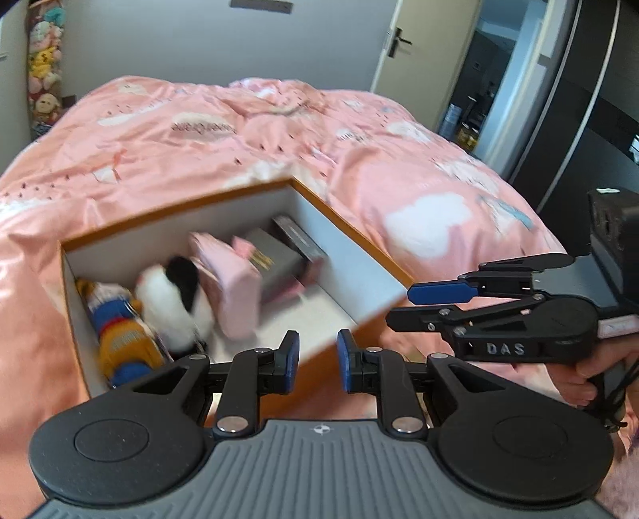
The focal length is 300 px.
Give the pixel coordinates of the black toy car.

not in frame

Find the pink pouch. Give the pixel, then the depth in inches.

(231, 287), 10.3 inches

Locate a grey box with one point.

(276, 259)

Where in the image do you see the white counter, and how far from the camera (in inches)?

no white counter in this image

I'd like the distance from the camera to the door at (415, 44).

68.9 inches

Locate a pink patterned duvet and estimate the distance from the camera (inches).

(240, 132), 26.6 inches

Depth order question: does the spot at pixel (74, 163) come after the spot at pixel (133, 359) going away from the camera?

yes

